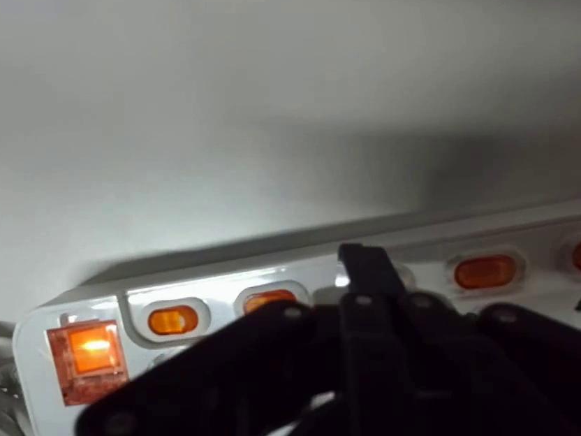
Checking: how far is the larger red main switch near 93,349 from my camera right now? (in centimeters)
21.1 centimeters
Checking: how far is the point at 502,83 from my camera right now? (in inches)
8.5 inches
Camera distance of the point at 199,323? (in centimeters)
20.9 centimeters
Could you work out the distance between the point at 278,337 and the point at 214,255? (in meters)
0.132 meters
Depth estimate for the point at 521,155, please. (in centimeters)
21.8 centimeters
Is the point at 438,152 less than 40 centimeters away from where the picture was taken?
Yes
